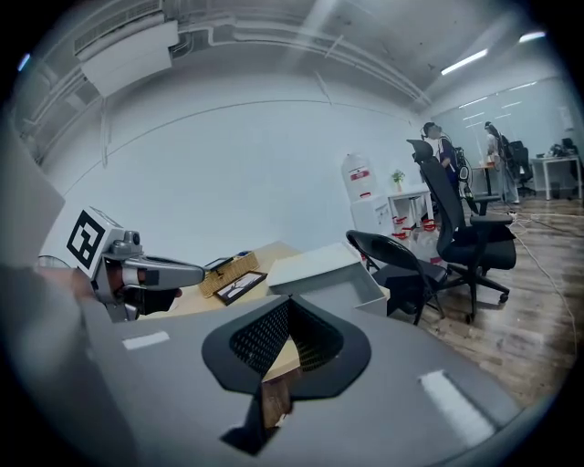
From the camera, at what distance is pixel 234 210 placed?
41.07 inches

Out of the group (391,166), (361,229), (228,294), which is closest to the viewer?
(228,294)

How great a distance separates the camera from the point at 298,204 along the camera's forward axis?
123.7 centimetres

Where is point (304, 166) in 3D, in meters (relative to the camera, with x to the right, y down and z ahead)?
(0.102, -0.607, 1.246)

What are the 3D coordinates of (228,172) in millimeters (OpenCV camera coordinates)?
(-530, -465, 1015)

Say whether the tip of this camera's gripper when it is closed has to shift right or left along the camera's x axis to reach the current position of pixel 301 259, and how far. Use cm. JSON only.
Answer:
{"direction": "right", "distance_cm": 3.1}

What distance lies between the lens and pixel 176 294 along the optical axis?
150mm

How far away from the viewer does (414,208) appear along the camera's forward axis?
1.91 meters

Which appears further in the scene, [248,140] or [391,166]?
[391,166]

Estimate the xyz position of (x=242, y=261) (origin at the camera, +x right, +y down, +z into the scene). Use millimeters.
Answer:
(-245, 150, 625)

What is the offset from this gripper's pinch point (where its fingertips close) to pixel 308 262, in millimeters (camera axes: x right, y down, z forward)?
(50, 39, 276)

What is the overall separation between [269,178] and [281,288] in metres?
1.01

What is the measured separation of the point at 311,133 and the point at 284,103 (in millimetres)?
451

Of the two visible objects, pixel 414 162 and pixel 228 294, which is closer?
pixel 228 294

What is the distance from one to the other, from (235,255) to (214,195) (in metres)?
0.59

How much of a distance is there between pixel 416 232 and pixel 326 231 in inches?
34.63

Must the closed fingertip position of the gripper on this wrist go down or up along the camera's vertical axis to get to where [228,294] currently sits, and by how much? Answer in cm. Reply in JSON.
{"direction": "down", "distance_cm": 18.9}

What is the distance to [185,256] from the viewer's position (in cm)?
91.5

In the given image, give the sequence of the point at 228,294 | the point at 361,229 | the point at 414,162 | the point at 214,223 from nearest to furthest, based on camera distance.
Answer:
the point at 228,294 → the point at 214,223 → the point at 361,229 → the point at 414,162

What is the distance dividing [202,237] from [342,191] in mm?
1406

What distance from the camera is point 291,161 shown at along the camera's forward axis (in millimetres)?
1201

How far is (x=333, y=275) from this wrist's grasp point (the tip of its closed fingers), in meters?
0.25

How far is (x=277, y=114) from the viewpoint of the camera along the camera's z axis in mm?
1135

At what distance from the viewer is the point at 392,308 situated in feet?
1.84

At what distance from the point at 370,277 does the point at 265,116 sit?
59.95 inches

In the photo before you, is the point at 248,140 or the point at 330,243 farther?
the point at 330,243

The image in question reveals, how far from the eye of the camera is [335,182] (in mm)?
1374
